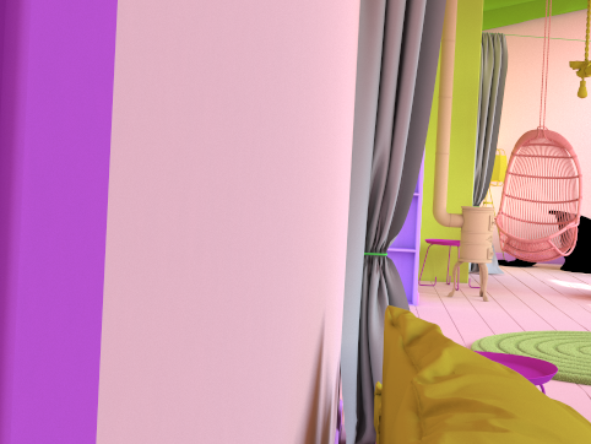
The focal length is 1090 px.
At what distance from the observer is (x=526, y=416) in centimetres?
154

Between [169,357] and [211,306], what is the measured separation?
11 centimetres

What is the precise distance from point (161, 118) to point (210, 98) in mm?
116

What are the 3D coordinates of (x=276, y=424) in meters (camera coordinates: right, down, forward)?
(-0.02, 0.19, 1.04)

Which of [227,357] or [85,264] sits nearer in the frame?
[85,264]

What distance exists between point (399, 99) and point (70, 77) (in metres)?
4.23

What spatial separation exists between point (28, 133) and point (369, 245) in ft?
13.9

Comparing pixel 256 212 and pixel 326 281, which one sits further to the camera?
pixel 326 281

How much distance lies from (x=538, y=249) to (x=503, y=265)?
3270 millimetres

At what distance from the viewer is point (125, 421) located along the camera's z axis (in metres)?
0.37

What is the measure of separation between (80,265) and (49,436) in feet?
0.14

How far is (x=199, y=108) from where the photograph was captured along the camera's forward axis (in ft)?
1.57

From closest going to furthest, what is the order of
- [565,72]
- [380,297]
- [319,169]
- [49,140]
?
[49,140], [319,169], [380,297], [565,72]

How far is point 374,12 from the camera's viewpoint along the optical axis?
439 centimetres

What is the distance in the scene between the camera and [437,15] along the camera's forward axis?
14.6 feet

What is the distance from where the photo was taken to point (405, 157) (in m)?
4.52

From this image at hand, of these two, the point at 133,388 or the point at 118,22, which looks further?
the point at 133,388

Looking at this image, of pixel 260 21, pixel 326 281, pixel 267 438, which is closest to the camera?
pixel 260 21

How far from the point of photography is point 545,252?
10.3 metres

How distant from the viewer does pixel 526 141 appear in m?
10.7

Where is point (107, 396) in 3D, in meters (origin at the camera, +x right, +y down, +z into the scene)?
(-0.06, 0.05, 0.34)

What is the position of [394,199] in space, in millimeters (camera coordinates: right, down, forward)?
(401, -92, 4399)

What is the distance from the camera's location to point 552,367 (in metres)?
3.71
